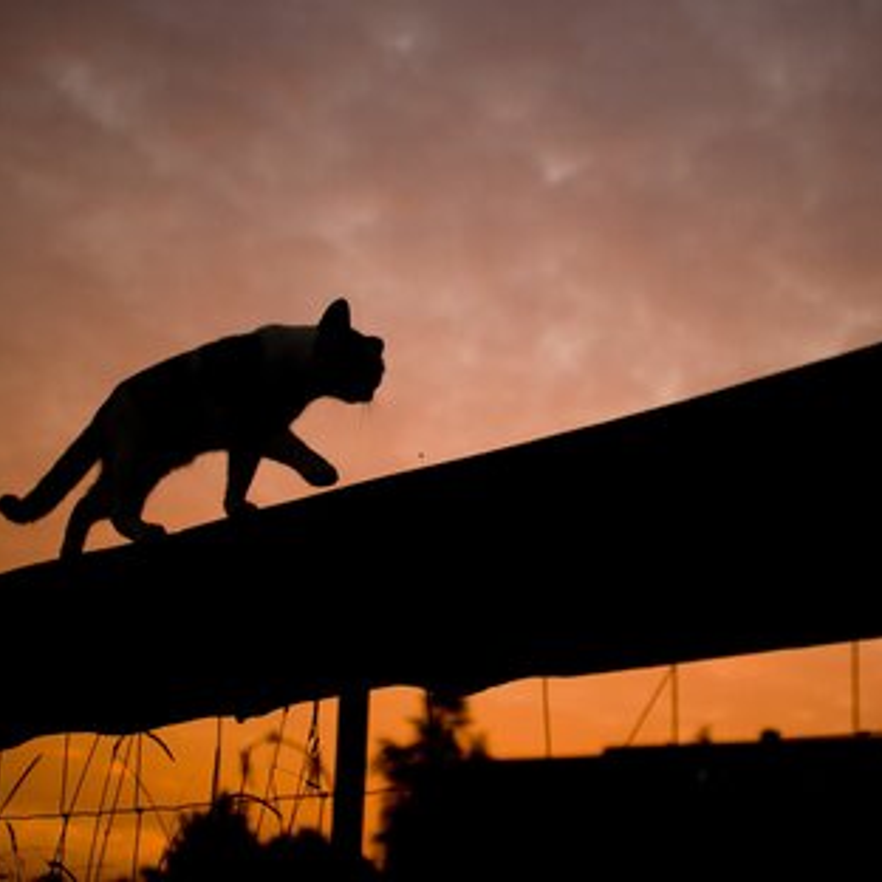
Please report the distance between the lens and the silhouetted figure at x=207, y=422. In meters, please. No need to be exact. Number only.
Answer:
1.7
